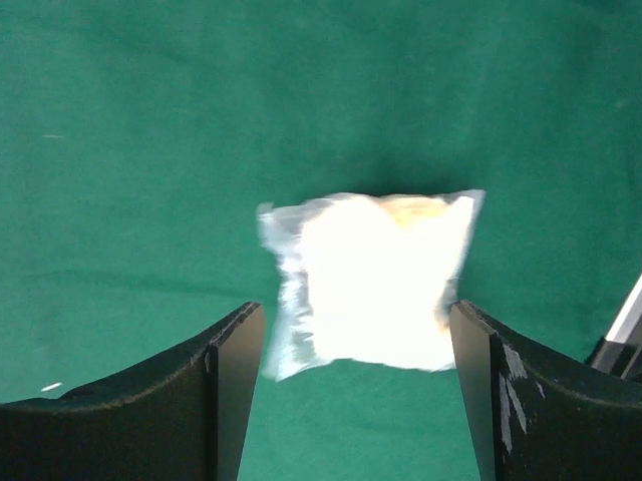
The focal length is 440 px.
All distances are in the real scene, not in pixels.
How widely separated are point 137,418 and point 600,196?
0.194 metres

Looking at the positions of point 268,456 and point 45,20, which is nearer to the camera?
point 45,20

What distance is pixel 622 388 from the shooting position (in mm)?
72

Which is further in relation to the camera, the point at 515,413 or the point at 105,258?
the point at 105,258

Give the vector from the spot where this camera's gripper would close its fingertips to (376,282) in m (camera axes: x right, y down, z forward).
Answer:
(0.012, -0.010, 0.039)

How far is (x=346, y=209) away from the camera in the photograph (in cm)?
18.5

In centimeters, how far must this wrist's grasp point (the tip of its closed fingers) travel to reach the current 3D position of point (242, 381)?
4.3

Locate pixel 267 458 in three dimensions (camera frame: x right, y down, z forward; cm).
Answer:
(-3.2, 13.4, 26.8)

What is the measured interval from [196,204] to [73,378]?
13.3 cm

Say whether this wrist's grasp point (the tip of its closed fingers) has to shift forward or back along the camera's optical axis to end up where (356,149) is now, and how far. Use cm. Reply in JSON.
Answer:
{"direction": "forward", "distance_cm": 3.7}

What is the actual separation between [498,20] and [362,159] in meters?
0.074

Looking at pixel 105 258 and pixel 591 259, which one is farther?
pixel 105 258

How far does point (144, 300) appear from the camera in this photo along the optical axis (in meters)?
0.226

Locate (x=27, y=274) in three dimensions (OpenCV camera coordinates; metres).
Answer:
(-0.143, 0.017, 0.226)

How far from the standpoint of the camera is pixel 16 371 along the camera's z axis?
0.253 m

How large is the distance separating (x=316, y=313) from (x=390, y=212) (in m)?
0.059

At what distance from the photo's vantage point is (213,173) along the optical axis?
0.640 feet

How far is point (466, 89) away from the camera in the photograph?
170mm

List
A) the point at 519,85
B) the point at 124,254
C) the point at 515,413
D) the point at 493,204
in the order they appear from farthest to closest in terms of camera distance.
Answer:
the point at 124,254, the point at 493,204, the point at 519,85, the point at 515,413

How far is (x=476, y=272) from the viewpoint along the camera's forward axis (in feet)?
0.664

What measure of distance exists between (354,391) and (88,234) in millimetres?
156

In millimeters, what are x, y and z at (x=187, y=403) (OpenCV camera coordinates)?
(-26, 32, 87)

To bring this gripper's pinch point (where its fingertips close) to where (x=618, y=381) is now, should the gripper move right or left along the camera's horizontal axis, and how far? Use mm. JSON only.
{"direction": "right", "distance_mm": 44}

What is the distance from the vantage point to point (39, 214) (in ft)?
0.694

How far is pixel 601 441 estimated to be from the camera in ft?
0.181

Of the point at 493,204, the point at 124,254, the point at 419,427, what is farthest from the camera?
the point at 419,427

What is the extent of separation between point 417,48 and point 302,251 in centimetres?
9.5
